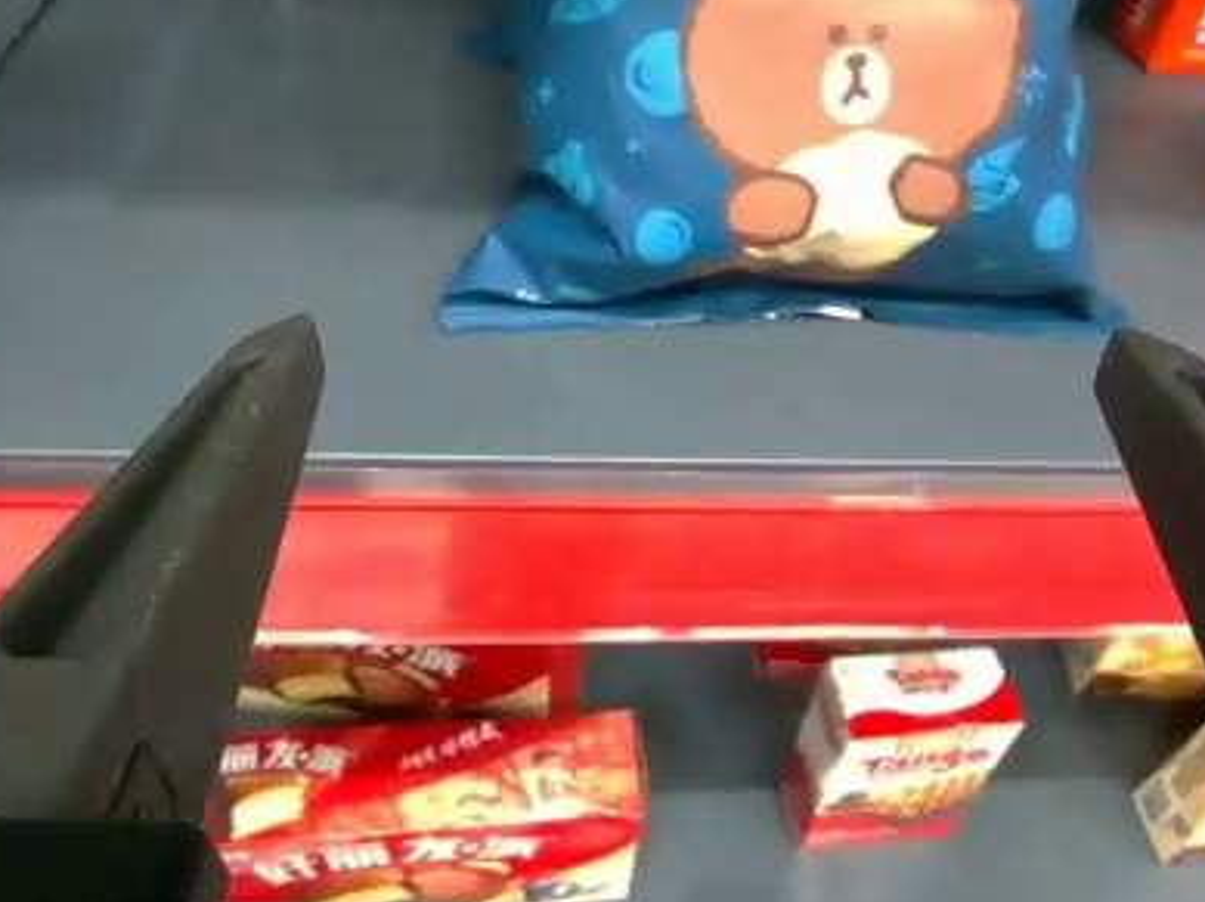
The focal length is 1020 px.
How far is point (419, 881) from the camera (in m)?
0.543
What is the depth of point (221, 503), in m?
0.091
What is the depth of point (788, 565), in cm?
27.3
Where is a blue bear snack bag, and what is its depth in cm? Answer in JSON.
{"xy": [791, 7], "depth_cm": 26.8}
